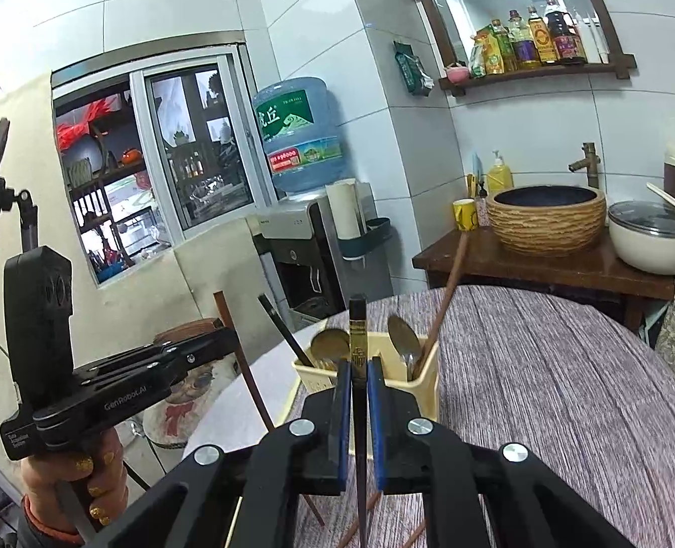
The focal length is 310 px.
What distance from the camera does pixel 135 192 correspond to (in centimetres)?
98.6

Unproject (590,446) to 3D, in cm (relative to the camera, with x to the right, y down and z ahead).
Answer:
(29.2, 19.9, 22.4)

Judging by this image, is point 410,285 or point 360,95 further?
point 410,285

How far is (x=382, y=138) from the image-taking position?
3.017 feet

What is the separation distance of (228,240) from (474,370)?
939mm

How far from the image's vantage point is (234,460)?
6.3 centimetres

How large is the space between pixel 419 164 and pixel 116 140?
47.23 inches

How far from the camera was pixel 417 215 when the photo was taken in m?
0.977

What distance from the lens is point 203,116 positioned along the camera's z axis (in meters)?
1.029

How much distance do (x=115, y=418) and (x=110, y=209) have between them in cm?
114.1

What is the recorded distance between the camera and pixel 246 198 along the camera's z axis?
3.818 ft

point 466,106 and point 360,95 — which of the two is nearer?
point 360,95

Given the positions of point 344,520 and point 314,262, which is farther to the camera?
point 314,262

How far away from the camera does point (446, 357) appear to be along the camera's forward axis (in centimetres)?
47.8

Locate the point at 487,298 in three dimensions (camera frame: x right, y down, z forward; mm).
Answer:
(317, 51, 599)

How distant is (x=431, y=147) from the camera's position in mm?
1000

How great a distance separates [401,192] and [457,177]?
330mm

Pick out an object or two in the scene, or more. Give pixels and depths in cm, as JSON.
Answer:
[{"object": "purple tablecloth", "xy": [559, 390], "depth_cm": 32.3}, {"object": "black chopstick", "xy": [358, 345], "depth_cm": 11.2}]
